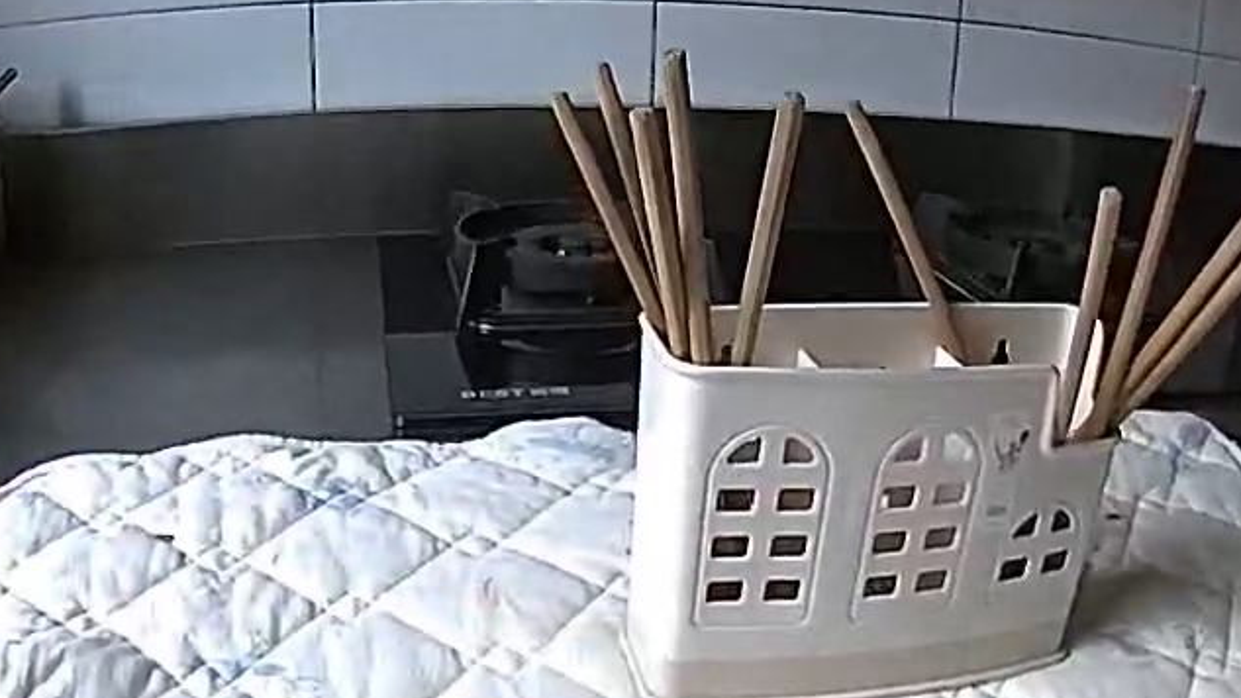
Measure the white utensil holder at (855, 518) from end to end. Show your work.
True size: about 15.7 cm
Endpoints: (867, 307), (872, 697)
Size in the image = sqrt((872 - 867)^2 + (697 - 307)^2) = 390 px
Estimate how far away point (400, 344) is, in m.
0.869
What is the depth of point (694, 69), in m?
1.146
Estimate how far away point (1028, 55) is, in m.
1.171
